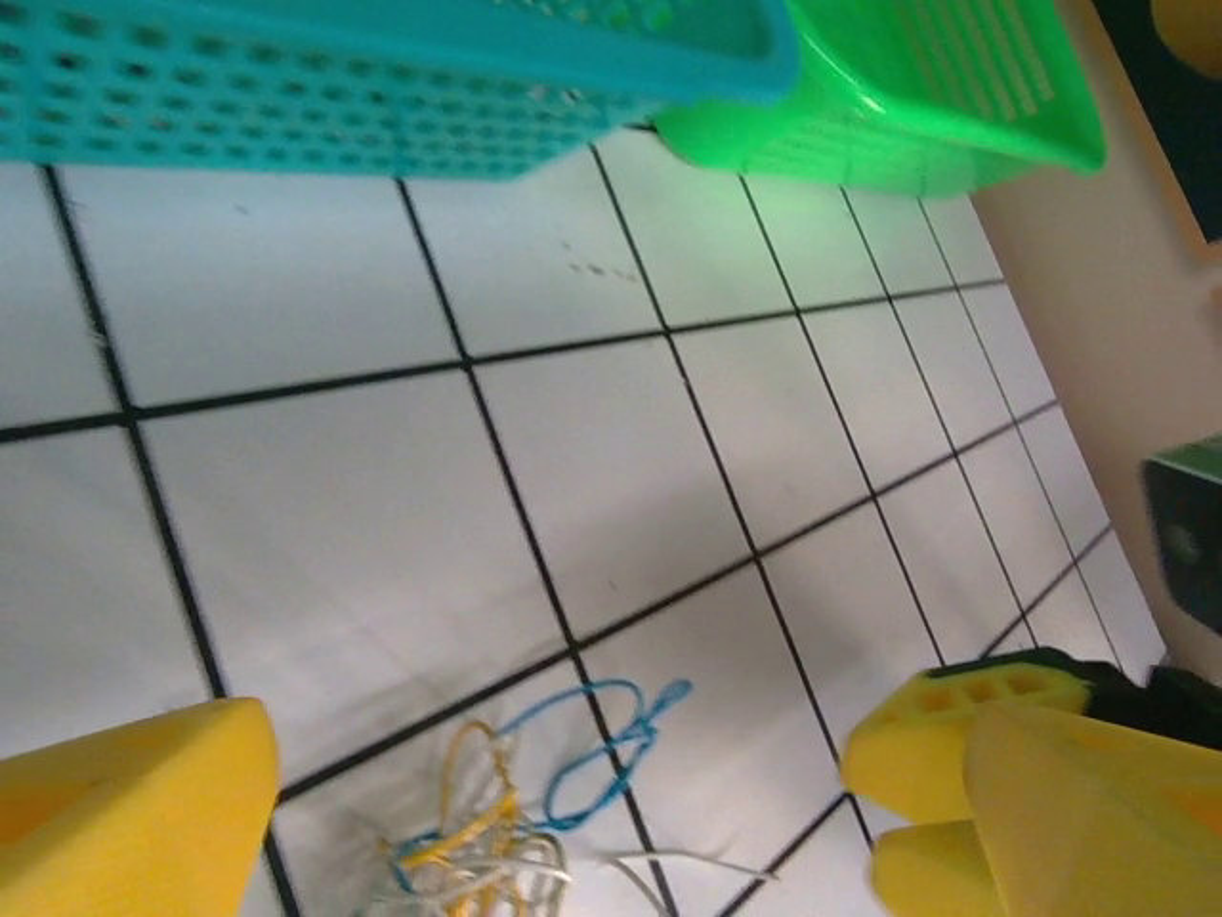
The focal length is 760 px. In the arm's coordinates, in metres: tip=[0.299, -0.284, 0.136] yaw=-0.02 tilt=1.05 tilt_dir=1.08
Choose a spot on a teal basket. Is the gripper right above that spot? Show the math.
Teal basket: pixel (384, 86)
Spot straight below the gripper: (297, 767)
Offset right in the image: about -0.026 m (measured parallel to the ground, though from here the point appears right of the landing spot)
Offset up in the image: about 0.149 m
Image right, in the arm's axes = (cos(yaw), sin(yaw)) = (cos(-0.02), sin(-0.02)) = (1.000, -0.020)
Image up, in the arm's axes = (-sin(yaw), cos(yaw)) = (0.020, 1.000)
Move = offset right * image right + offset up * image up = -0.026 * (1.000, -0.020) + 0.149 * (0.020, 1.000) = (-0.023, 0.150) m
New position = tip + move = (0.299, -0.284) + (-0.023, 0.150) = (0.276, -0.134) m
Distance to move = sqrt((-0.023)^2 + 0.150^2) = 0.152 m
Lined up (within 0.02 m)? 0.152 >= 0.02, so no
